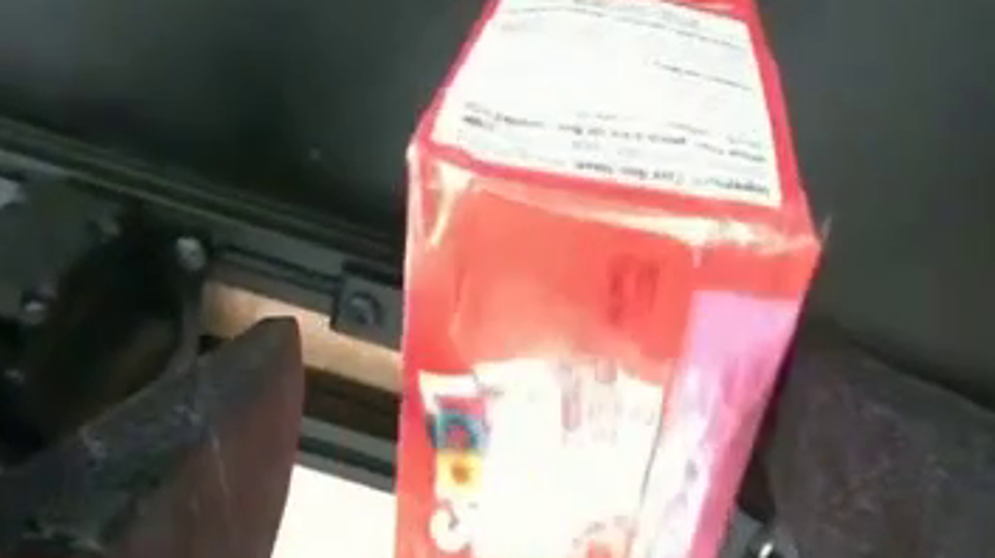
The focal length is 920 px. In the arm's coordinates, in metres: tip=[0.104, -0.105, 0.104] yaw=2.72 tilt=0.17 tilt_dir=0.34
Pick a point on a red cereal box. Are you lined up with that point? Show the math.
Red cereal box: at (621, 291)
Spot straight below the gripper: (529, 356)
Gap right in the picture ≈ 0.008 m
Gap up in the picture ≈ 0.020 m
Picture right, in the arm's axes = (cos(yaw), sin(yaw)) = (cos(2.72), sin(2.72)) = (-0.912, 0.409)
Picture up, in the arm's axes = (-sin(yaw), cos(yaw)) = (-0.409, -0.912)
Move = gap right * picture right + gap up * picture up = 0.008 * (-0.912, 0.409) + 0.020 * (-0.409, -0.912) = (-0.015, -0.015) m
Goal = tip + move = (0.104, -0.105) + (-0.015, -0.015) = (0.089, -0.120) m
Distance to move = sqrt((-0.015)^2 + (-0.015)^2) = 0.021 m
Lined up (within 0.02 m)? 0.021 >= 0.02, so no
